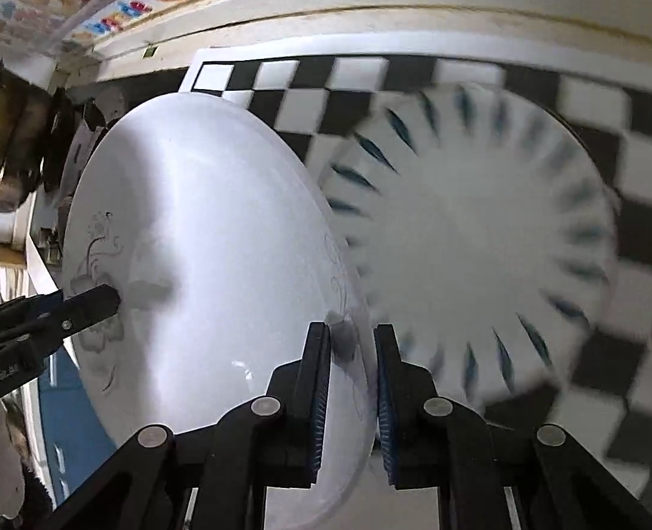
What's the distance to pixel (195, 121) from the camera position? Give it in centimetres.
Somewhere near 14.7 centimetres.
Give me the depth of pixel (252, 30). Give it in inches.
12.9 inches from the camera.
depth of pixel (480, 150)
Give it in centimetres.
Approximately 21.0 centimetres.
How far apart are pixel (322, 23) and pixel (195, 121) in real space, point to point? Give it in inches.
That's roughly 8.2 inches.
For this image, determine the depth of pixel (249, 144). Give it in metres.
Pixel (249, 144) sits about 0.133 metres away.
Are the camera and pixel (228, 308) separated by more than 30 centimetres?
no
